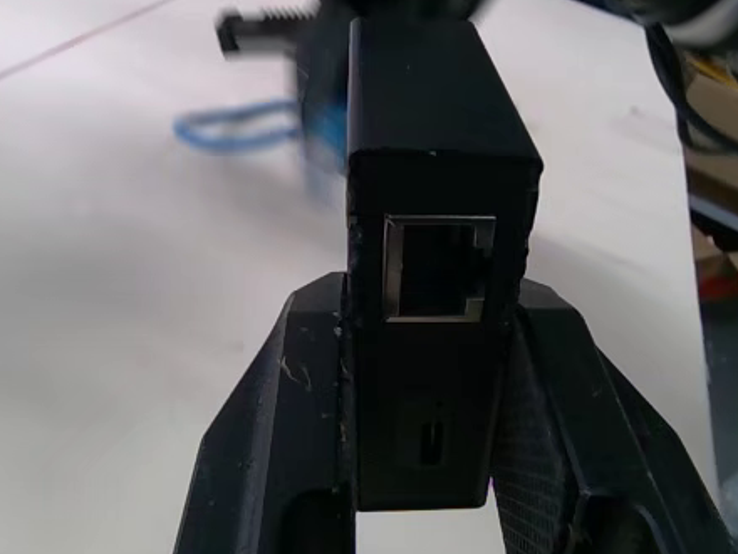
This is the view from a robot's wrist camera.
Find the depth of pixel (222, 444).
Roughly 65 mm
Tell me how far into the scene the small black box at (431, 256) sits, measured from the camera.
Roughly 74 mm
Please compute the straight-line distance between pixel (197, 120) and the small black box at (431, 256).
Roughly 272 mm
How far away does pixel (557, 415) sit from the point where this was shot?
Roughly 67 mm
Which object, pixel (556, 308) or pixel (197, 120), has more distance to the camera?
Pixel (197, 120)
